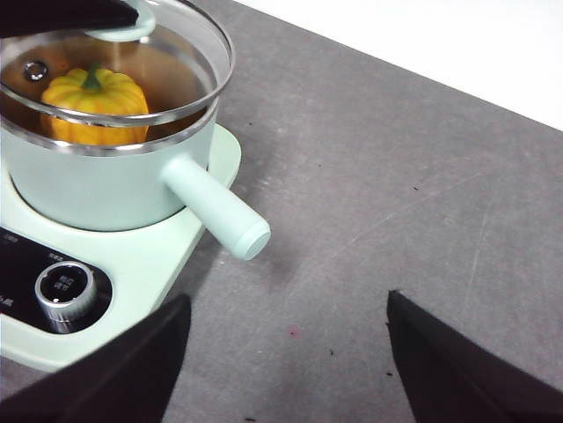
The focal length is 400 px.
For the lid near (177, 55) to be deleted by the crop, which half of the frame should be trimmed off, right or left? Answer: Left
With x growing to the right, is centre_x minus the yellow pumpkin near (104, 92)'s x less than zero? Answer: No
